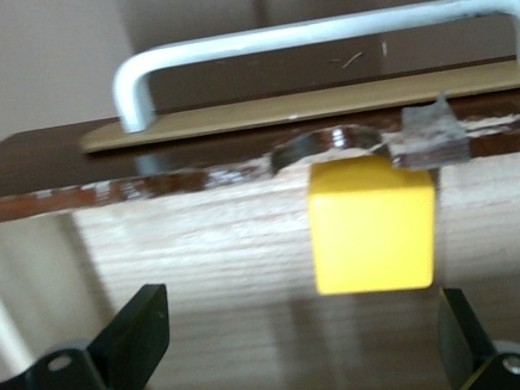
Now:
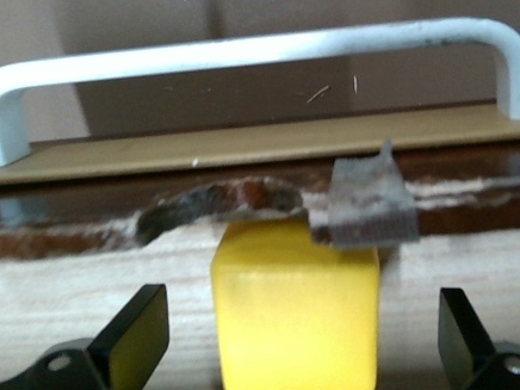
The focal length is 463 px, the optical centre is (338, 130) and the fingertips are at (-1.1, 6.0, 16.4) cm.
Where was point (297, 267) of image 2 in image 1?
[373, 191]
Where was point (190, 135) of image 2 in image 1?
[276, 98]
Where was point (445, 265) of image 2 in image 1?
[476, 192]
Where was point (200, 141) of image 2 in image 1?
[289, 102]
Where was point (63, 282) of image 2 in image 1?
[170, 224]
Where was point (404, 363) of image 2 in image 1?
[445, 274]
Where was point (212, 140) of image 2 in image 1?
[299, 100]
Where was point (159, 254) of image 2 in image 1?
[245, 198]
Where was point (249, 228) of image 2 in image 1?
[330, 167]
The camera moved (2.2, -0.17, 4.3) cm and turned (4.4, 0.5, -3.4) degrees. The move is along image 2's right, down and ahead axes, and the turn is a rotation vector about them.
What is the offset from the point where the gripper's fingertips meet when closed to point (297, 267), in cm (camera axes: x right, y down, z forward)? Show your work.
Same point in image 1: (373, 191)
Lens distortion: small
With the camera's turn undone = (373, 191) rotated by (-4.4, -0.5, 3.4) degrees = (365, 229)
Parallax in x = 365 - 297 = 68 px
Pixels from centre = 365 - 338 = 27 px
Depth = (focal length * move right - pixels from centre * move ahead) / parallax = (463 * 2.2 - 27 * 4.3) / 68 = (1018.6 - 116.1) / 68 = 902.5 / 68 = 13.3 cm
Right of the camera = (x - centre x) * depth / focal length = (297 - 338) * 13.3 / 463 = -1.2 cm
Down from the camera = (y - centre y) * depth / focal length = (267 - 130) * 13.3 / 463 = 3.9 cm
From the fingertips = (right, down, depth) - fingertips = (-1.2, 3.9, 13.3) - (-1.1, 6.0, 16.4) = (-0.1, -2.1, -3.1) cm
If I closed now, would that point be between the fingertips? no
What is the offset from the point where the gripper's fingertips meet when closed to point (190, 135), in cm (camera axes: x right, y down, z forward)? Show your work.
Same point in image 1: (276, 98)
Lens distortion: small
With the camera's turn undone = (276, 98) rotated by (-4.4, -0.5, 3.4) degrees = (273, 130)
Parallax in x = 273 - 190 = 83 px
Pixels from centre = 273 - 338 = -65 px
Depth = (focal length * move right - pixels from centre * move ahead) / parallax = (463 * 2.2 - (-65) * 4.3) / 83 = (1018.6 - (-279.5)) / 83 = 1298.1 / 83 = 15.6 cm
Right of the camera = (x - centre x) * depth / focal length = (190 - 338) * 15.6 / 463 = -5.0 cm
Down from the camera = (y - centre y) * depth / focal length = (135 - 130) * 15.6 / 463 = 0.2 cm
From the fingertips = (right, down, depth) - fingertips = (-5.0, 0.2, 15.6) - (-1.1, 6.0, 16.4) = (-3.9, -5.8, -0.8) cm
If I closed now, would that point be between the fingertips? no
